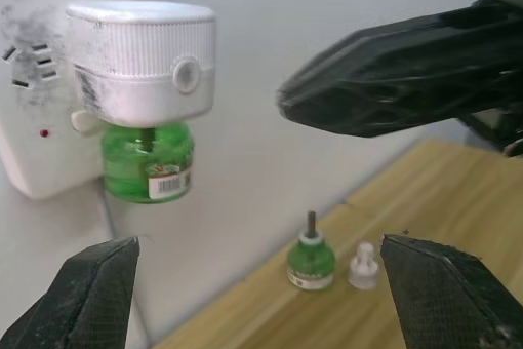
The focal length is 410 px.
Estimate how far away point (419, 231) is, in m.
0.419
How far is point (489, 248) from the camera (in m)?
0.386
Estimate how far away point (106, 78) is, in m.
0.155
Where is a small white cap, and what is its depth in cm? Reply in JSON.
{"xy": [365, 267], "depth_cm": 36.7}
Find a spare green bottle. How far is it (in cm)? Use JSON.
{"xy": [311, 263], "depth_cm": 36.9}
